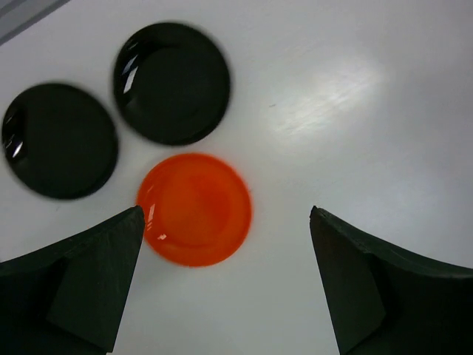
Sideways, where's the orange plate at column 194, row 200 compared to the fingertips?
51 millimetres left
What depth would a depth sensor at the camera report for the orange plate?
roughly 386 millimetres
